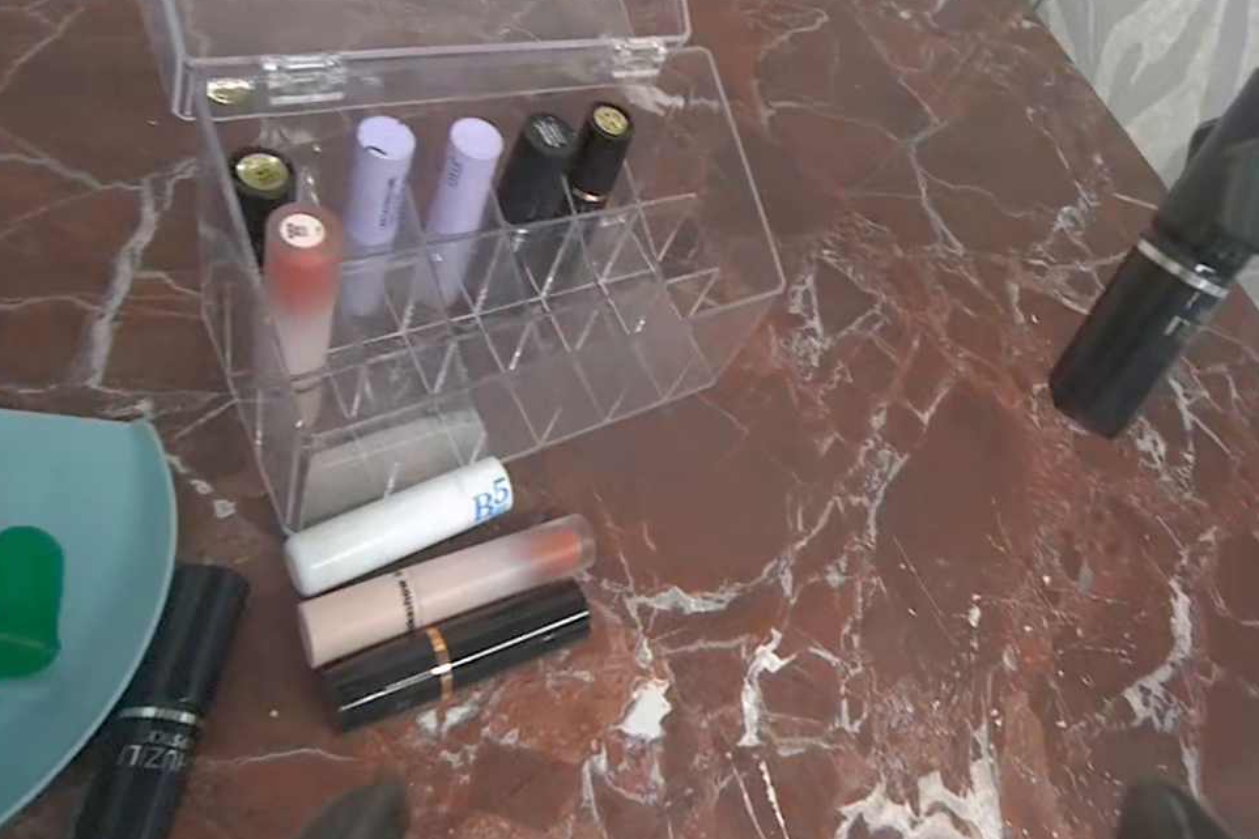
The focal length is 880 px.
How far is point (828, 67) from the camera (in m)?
0.566
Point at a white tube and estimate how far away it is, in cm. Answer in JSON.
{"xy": [390, 528], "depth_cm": 27.8}
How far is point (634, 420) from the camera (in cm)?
36.2
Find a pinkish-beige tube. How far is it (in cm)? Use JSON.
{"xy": [539, 556], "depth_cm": 29.6}
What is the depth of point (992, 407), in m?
0.466
